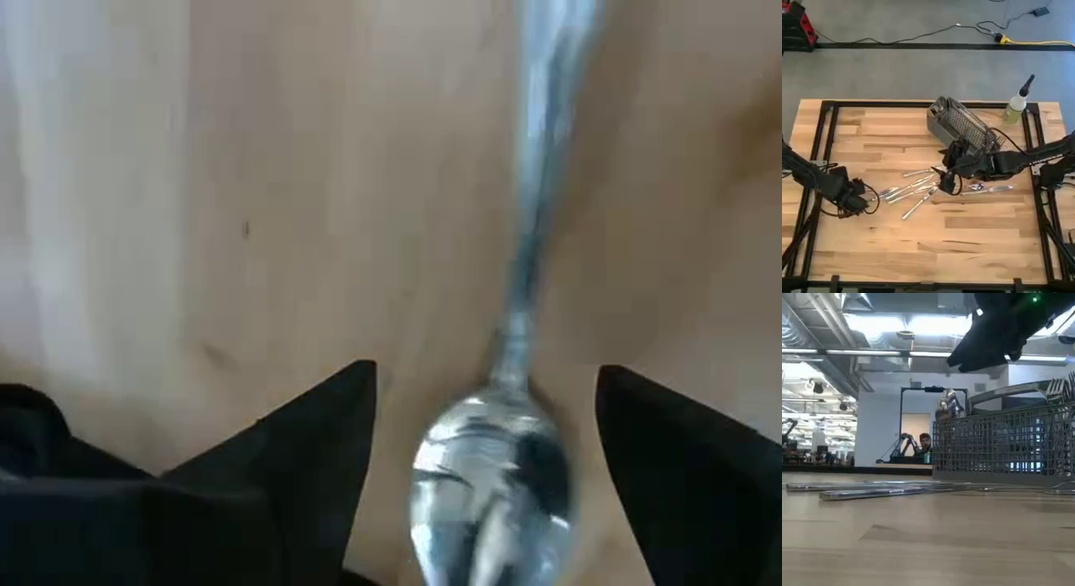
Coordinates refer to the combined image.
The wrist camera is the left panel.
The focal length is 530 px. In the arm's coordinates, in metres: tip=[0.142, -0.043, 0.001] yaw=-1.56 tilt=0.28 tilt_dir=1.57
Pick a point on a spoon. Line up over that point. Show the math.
Spoon: pixel (493, 477)
Spot straight below the gripper: (494, 350)
Error right in the picture ≈ 0.002 m
Error up in the picture ≈ -0.033 m
Picture right, in the arm's axes = (cos(yaw), sin(yaw)) = (cos(-1.56), sin(-1.56)) = (0.011, -1.000)
Picture up, in the arm's axes = (-sin(yaw), cos(yaw)) = (1.000, 0.011)
Move = error right × picture right + error up × picture up = 0.002 × (0.011, -1.000) + (-0.033) × (1.000, 0.011) = (-0.033, -0.002) m
New position = tip + move = (0.142, -0.043) + (-0.033, -0.002) = (0.109, -0.045) m
Distance to move = √((-0.033)² + (-0.002)²) = 0.033 m
Lined up before moving (within 0.02 m)? 0.033 ≥ 0.02, so no
